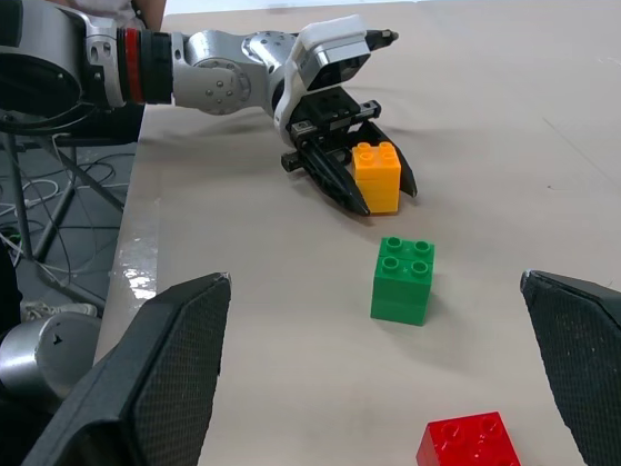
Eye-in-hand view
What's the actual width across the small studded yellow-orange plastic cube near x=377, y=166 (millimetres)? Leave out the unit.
31
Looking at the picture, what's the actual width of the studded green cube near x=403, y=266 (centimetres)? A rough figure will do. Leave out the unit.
3
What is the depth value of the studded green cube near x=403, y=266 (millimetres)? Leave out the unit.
234
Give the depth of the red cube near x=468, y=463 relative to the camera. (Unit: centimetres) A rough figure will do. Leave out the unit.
16
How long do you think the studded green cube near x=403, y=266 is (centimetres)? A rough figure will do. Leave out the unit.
5
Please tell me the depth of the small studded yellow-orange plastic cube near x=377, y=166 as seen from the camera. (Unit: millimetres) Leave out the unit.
295
